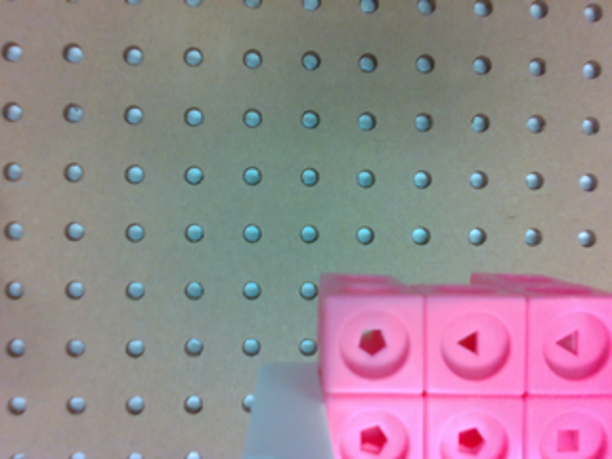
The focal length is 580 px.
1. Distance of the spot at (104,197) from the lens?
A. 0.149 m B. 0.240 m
B
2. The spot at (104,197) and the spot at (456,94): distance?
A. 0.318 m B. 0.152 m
B
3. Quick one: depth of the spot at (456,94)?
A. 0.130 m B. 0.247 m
B
